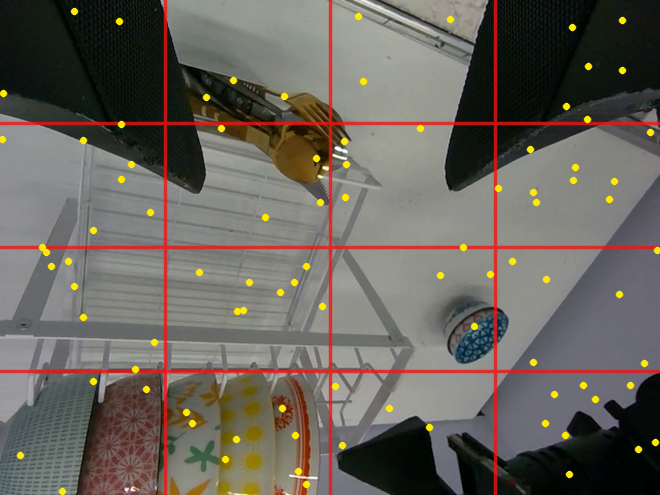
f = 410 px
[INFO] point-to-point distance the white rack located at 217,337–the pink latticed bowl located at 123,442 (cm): 8.5
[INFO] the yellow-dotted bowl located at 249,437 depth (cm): 24.6
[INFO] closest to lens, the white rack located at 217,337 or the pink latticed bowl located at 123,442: pink latticed bowl
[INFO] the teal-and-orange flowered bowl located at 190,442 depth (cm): 23.2
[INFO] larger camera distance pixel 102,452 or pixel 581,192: pixel 581,192
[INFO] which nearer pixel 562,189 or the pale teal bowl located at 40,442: pale teal bowl located at 40,442
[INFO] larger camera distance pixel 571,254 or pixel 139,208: pixel 571,254
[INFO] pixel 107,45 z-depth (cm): 8.2
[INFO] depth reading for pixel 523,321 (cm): 83.0
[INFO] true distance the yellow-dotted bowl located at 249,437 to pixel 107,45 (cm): 22.9
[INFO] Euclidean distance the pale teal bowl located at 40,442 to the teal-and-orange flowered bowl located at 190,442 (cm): 7.6
